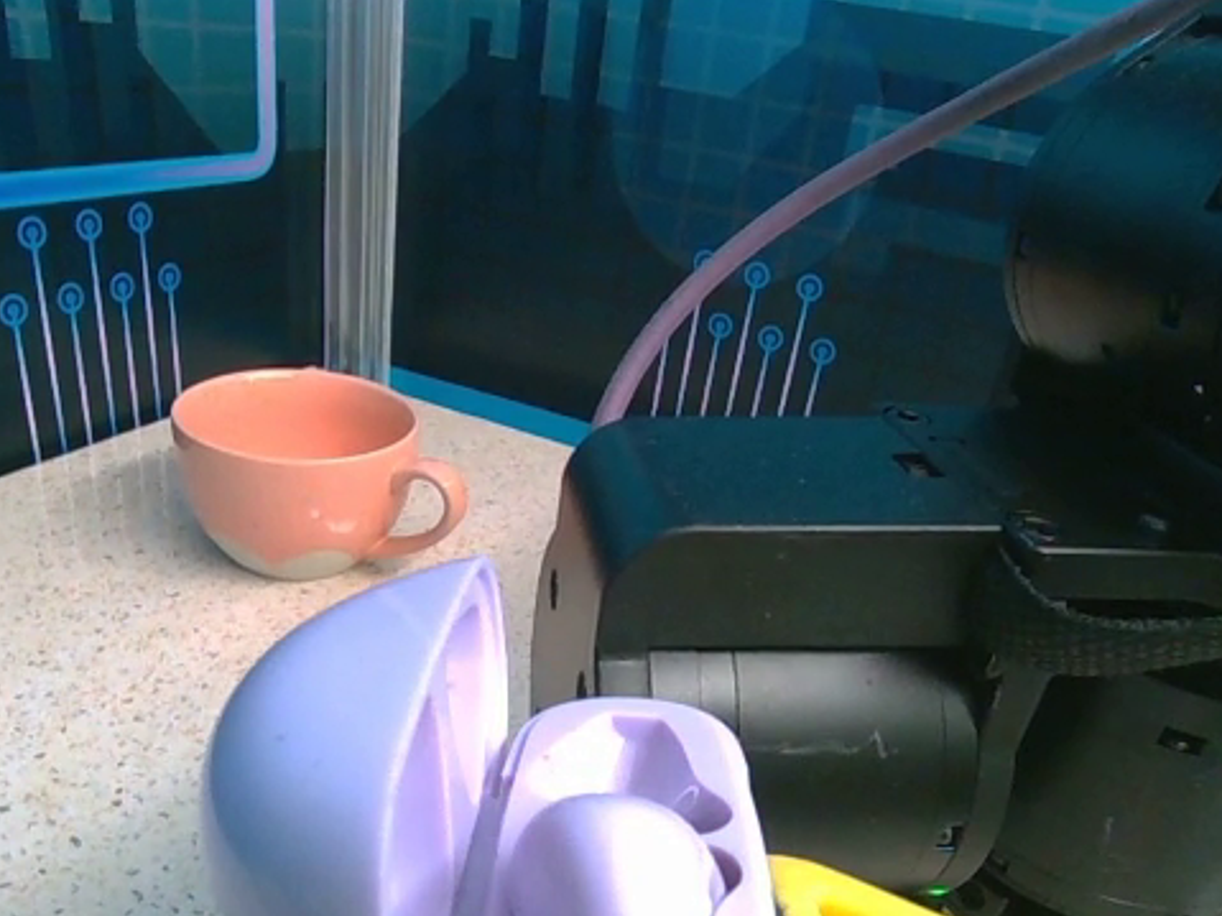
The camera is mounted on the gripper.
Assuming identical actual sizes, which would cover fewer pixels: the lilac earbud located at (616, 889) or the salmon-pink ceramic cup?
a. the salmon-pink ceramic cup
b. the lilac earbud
a
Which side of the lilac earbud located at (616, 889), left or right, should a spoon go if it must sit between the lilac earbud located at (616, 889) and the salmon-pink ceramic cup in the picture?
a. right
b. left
b
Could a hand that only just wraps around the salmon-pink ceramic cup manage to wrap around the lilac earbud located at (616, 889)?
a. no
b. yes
b
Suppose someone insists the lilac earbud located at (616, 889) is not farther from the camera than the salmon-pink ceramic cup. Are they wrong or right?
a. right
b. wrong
a
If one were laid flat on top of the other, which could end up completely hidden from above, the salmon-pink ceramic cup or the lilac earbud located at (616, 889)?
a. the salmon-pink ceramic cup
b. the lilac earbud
b
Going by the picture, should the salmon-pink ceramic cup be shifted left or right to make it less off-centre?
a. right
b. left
a
